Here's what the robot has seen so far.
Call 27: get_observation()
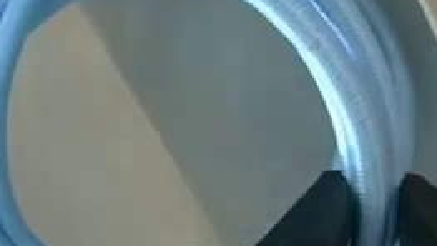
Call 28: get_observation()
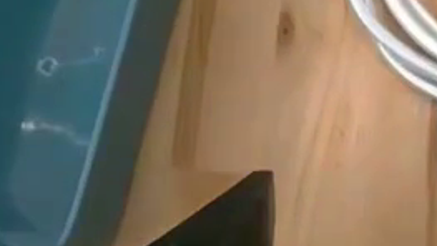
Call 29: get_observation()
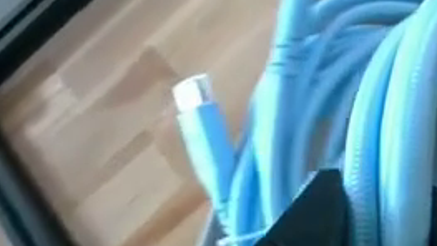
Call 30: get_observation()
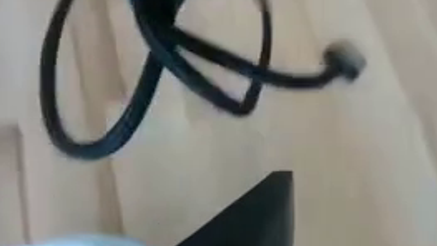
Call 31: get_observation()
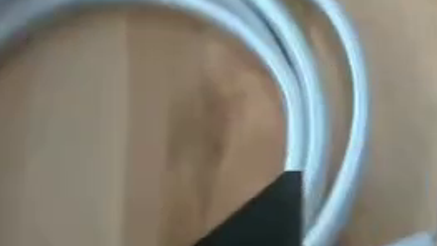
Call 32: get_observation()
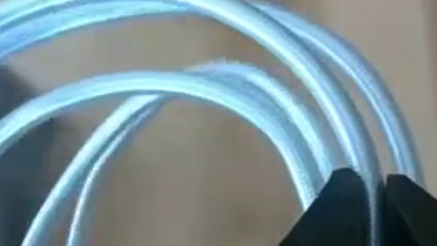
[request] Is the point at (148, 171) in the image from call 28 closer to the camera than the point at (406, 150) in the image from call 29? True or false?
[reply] false
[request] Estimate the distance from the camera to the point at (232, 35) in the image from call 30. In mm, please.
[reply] 351 millimetres
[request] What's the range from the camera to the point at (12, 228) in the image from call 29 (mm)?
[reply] 312 millimetres
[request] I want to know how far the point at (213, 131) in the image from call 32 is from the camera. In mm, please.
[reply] 220 millimetres
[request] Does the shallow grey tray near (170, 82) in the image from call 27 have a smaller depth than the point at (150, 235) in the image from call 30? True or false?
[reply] true
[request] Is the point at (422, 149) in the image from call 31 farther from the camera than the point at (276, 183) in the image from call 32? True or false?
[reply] false
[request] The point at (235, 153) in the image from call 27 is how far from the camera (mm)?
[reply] 188 millimetres
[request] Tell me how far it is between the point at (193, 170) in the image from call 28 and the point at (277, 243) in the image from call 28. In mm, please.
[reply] 51 millimetres
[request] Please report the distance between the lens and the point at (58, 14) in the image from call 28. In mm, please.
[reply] 288 millimetres
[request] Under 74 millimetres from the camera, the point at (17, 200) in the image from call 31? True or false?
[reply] false
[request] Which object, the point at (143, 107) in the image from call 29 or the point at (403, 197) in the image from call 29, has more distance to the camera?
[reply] the point at (143, 107) in the image from call 29
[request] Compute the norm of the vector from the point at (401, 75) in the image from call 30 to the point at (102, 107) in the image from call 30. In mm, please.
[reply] 185 millimetres
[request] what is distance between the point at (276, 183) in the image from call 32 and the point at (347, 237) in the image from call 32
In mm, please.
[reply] 126 millimetres
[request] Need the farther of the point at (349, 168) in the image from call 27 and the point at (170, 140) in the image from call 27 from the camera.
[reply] the point at (170, 140) in the image from call 27
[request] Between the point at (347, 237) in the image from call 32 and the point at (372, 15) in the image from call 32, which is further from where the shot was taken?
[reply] the point at (372, 15) in the image from call 32
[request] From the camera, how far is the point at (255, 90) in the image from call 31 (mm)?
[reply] 172 millimetres
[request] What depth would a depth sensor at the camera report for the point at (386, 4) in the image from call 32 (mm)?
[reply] 209 millimetres
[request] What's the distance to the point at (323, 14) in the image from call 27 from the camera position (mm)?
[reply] 98 millimetres
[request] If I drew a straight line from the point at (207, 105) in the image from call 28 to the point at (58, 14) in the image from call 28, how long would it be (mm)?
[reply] 93 millimetres
